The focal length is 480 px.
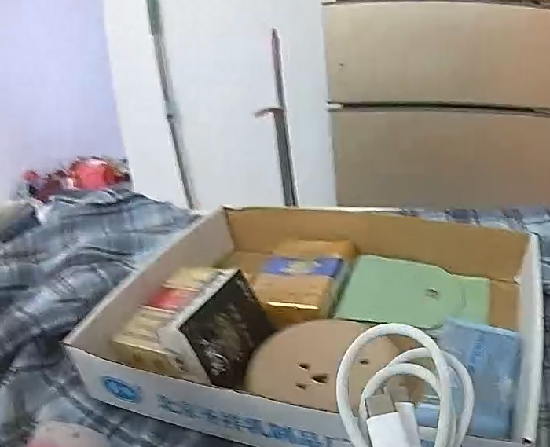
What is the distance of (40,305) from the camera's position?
1.116ft

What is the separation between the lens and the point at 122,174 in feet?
10.933

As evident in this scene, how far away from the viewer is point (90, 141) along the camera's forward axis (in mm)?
3321

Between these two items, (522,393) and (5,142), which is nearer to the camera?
(522,393)

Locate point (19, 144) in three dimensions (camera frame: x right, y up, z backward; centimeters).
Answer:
(-166.5, 59.5, -279.8)

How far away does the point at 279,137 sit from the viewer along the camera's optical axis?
132.8cm

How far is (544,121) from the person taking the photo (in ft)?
2.997

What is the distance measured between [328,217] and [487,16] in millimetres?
780

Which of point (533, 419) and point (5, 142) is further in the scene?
point (5, 142)

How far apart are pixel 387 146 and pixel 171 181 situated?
1.055 meters

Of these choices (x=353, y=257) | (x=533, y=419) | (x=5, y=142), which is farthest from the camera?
(x=5, y=142)

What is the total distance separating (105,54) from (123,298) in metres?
3.497

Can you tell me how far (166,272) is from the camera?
33.2 cm

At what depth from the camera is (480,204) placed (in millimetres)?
1045

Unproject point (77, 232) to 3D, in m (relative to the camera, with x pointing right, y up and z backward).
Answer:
(-0.196, 0.002, -0.452)

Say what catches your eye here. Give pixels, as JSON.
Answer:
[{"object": "open cardboard box", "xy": [526, 325]}]

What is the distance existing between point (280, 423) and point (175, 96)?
5.522 feet

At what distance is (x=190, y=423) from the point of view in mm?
226
